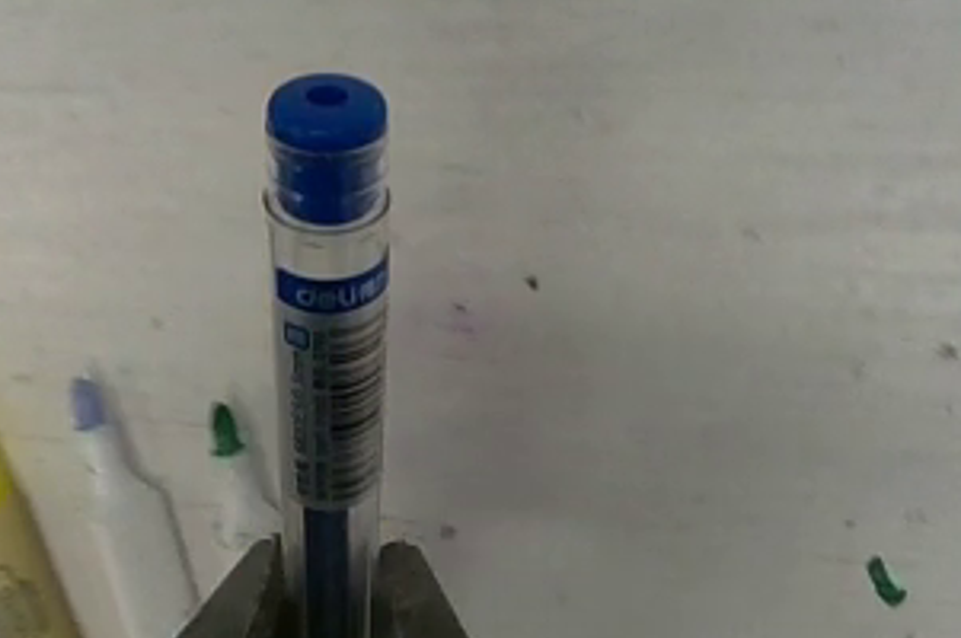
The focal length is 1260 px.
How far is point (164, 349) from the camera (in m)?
0.184
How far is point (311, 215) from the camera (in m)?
0.099
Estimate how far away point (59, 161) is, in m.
0.176
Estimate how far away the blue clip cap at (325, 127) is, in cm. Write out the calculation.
Actual span ≈ 1.2 cm
Opposite edges: (325, 74), (325, 224)
Span in the image = 224 - 74 = 150 px
Distance = focal length · actual span / span in the image = 1260 · 1.2 / 150 = 10.1 cm
